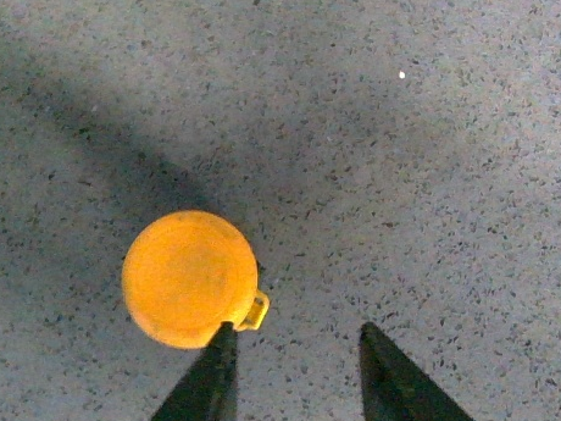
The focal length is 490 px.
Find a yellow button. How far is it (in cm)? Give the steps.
Pixel: (189, 265)
Edge pixels: (126, 300), (253, 258)
Apparent size = √((253 − 126)² + (300 − 258)²) = 134 px
Actual size ≈ 3.6 cm
Depth = focal length × actual size ÷ apparent size = 490 × 3.6 ÷ 134 = 13.2 cm
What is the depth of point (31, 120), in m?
0.218
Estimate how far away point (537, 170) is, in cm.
20.8
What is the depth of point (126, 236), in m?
0.207
